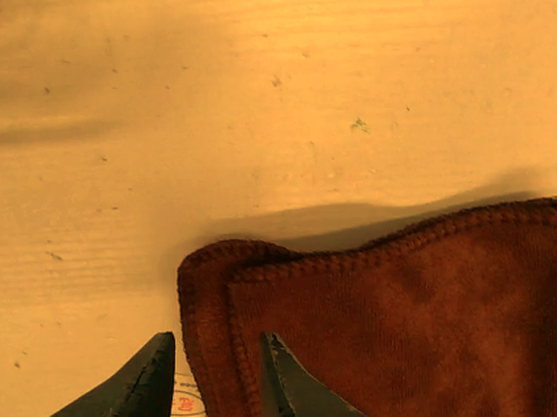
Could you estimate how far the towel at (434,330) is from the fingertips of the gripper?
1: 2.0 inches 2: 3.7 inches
2
